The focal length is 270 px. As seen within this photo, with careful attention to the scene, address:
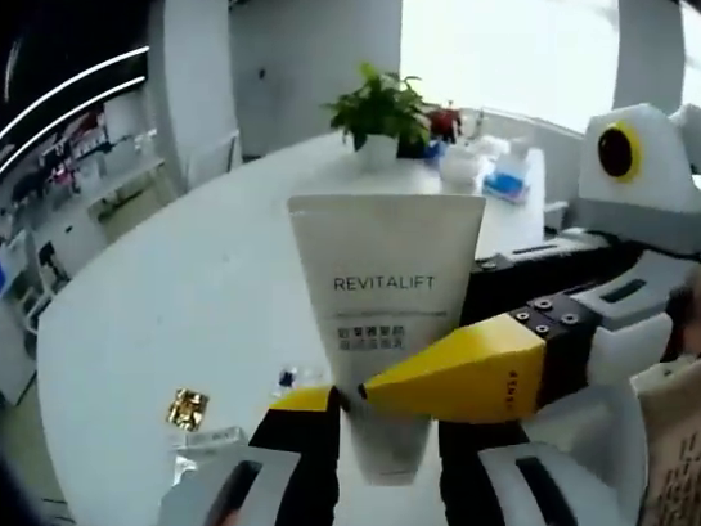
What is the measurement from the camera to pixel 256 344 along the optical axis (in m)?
0.404

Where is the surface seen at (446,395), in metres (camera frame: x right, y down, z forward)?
(0.024, 0.034, 0.061)

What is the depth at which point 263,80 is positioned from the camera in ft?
8.227

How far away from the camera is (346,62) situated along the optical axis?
2.077 metres

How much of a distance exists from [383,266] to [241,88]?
142.56 inches

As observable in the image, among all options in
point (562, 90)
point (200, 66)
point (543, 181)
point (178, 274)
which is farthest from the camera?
point (200, 66)

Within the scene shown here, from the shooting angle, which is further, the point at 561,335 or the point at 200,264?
the point at 200,264

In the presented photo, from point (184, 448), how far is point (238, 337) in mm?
209

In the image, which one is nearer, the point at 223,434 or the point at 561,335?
the point at 561,335

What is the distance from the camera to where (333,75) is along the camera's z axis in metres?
2.213

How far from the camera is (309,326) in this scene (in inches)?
16.86

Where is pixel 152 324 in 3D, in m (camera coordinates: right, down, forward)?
(-0.407, 0.120, 0.437)

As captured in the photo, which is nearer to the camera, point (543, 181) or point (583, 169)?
point (583, 169)

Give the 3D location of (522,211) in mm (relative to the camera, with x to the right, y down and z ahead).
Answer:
(503, -155, 679)

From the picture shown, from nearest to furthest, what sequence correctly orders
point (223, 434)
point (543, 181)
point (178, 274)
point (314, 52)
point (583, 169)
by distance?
point (583, 169)
point (223, 434)
point (178, 274)
point (543, 181)
point (314, 52)

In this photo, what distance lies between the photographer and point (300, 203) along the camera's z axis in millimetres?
71

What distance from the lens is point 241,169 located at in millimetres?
1109

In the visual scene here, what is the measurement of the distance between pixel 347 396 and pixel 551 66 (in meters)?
2.387

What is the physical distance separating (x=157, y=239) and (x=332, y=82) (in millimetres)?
2353

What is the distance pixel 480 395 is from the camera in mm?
58

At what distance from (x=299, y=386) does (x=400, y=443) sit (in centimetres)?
27.2

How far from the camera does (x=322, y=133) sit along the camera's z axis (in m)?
2.675

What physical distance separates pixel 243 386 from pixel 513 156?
0.960 m
